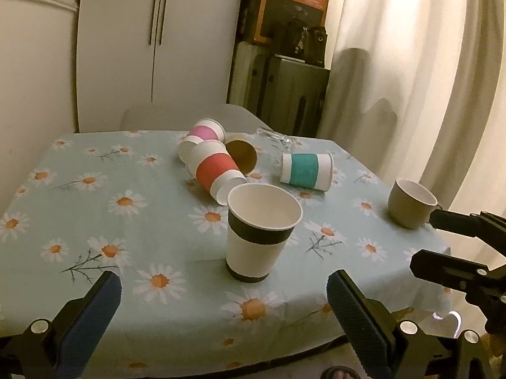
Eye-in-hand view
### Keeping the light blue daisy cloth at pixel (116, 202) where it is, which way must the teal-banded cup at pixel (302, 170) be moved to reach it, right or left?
left

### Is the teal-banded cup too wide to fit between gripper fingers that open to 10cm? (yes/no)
no

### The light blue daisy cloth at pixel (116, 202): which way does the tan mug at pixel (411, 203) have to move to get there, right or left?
left

